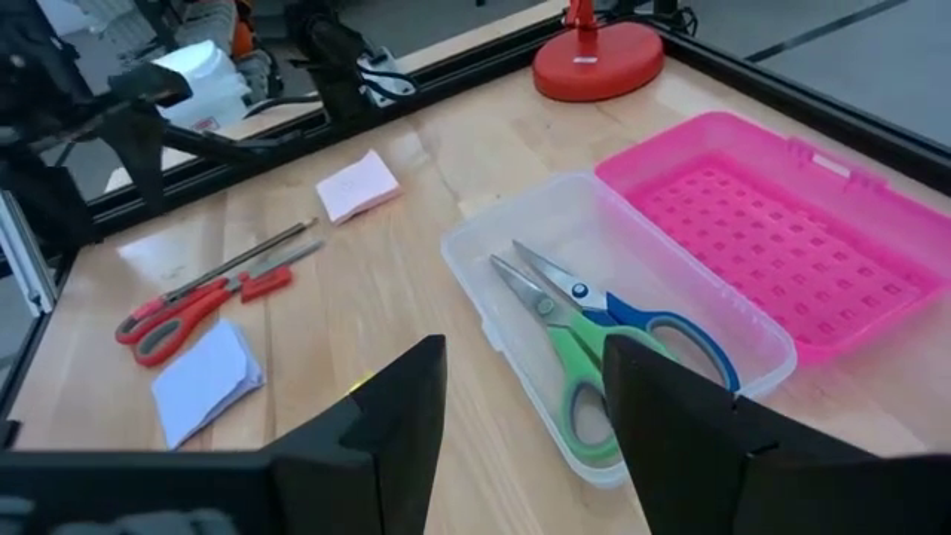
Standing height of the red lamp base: 0.03 m
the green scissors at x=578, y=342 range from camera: 0.30 m
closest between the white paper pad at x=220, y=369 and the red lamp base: The white paper pad
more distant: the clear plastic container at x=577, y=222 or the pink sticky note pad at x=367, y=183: The pink sticky note pad
